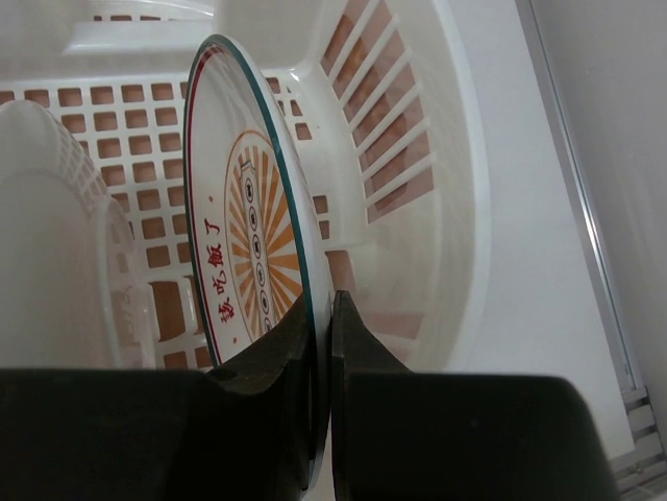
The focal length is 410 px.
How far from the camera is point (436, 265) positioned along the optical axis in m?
0.23

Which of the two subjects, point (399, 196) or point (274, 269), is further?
point (399, 196)

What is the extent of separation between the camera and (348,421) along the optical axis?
32mm

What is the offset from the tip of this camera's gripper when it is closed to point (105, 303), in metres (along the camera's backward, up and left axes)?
(0.000, -0.001, 0.081)

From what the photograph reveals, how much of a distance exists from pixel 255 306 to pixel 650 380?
453 millimetres

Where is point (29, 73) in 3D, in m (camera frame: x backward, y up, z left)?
(-0.294, 0.126, 0.227)

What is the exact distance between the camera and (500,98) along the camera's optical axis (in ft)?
1.40

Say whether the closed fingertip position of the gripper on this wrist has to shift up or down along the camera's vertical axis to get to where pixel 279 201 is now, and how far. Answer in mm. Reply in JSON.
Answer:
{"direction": "up", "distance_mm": 38}

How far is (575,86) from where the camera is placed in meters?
0.48

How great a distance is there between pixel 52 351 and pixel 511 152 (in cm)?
41.5

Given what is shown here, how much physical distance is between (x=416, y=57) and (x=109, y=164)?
0.762 feet

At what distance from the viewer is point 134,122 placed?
0.31 m

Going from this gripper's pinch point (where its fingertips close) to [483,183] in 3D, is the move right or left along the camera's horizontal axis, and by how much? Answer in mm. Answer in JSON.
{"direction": "right", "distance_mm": 77}

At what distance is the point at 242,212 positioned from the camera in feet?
0.69

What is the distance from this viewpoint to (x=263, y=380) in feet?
0.23

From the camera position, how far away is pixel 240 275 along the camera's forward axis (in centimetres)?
22.3

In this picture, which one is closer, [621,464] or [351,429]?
[351,429]

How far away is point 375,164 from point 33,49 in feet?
0.82

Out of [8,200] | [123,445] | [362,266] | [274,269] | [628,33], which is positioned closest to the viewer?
[123,445]

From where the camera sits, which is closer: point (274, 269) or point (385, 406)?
point (385, 406)

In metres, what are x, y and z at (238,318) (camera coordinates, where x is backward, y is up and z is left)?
(-0.232, -0.040, 0.059)

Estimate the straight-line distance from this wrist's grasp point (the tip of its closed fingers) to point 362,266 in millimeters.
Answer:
153

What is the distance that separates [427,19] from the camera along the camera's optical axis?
8.73 inches

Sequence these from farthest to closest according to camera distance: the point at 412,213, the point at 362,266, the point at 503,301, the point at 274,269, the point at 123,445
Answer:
the point at 503,301, the point at 362,266, the point at 412,213, the point at 274,269, the point at 123,445

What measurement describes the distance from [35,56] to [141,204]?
122 mm

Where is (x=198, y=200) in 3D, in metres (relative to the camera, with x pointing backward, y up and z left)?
(-0.244, 0.028, 0.086)

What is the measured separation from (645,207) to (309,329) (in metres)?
0.46
